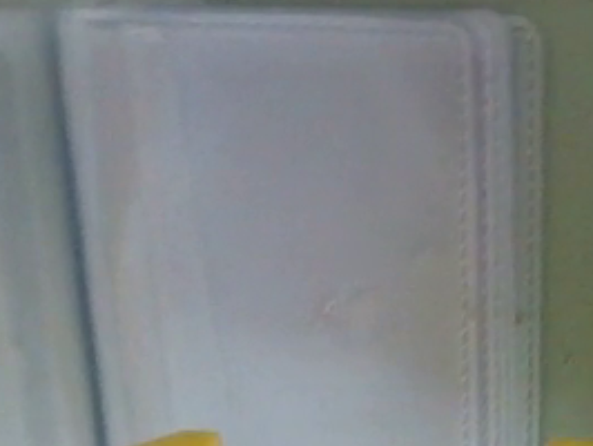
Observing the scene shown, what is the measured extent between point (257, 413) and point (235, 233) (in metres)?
0.027

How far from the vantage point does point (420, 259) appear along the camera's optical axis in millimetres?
109

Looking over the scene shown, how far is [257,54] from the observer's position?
0.368ft

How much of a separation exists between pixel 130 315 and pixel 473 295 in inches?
2.09

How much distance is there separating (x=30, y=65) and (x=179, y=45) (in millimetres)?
26

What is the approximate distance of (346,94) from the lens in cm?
10.8

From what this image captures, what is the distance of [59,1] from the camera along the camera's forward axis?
0.127 m

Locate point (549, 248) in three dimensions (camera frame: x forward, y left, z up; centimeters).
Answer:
(10.2, -3.0, -0.3)

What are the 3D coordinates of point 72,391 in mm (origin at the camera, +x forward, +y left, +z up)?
(145, 35, -26)

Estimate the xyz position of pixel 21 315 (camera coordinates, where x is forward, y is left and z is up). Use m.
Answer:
(0.147, 0.044, -0.014)

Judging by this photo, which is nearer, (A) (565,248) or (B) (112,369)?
(A) (565,248)

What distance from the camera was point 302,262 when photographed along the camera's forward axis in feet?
0.385

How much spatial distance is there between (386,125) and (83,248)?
54 mm

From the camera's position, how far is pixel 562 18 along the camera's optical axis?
0.312 ft

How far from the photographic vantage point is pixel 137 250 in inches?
5.10

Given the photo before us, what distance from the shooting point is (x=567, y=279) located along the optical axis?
4.04 inches

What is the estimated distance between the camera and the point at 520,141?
0.100m

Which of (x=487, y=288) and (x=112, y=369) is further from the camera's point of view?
(x=112, y=369)

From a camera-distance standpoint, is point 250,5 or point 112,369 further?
point 112,369

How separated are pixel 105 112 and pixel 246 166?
2.3 centimetres
